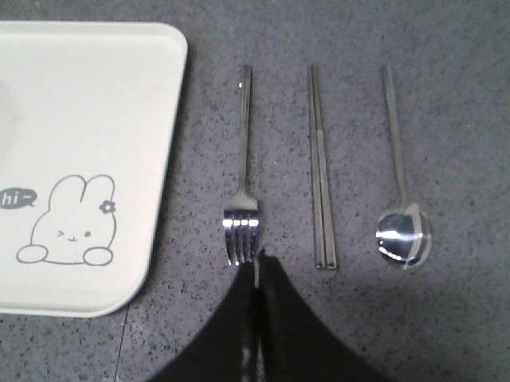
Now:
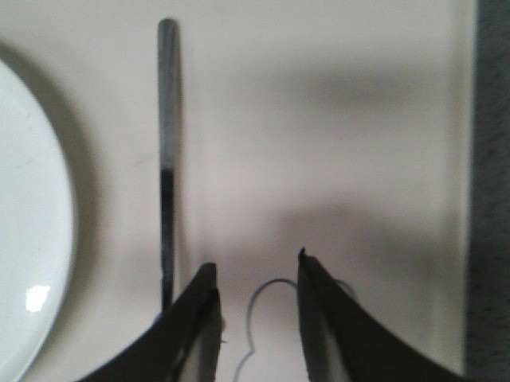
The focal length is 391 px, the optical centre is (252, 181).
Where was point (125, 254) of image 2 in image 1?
out of view
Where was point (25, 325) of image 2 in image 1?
out of view
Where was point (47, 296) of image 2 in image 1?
out of view
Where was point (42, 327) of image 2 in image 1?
out of view
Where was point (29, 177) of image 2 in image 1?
out of view
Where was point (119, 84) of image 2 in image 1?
[14, 83]
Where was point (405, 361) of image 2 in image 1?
on the gripper
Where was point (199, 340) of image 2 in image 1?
on the gripper
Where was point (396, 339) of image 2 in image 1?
on the gripper
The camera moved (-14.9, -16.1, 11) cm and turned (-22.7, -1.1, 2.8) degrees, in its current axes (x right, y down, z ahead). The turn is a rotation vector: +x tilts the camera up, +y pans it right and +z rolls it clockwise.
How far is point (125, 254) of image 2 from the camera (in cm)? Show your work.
Same point in image 1: out of view, so can't triangulate
Depth ≈ 17.9 cm
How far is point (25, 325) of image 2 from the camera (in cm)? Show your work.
Same point in image 1: out of view, so can't triangulate
Depth ≈ 17.6 cm
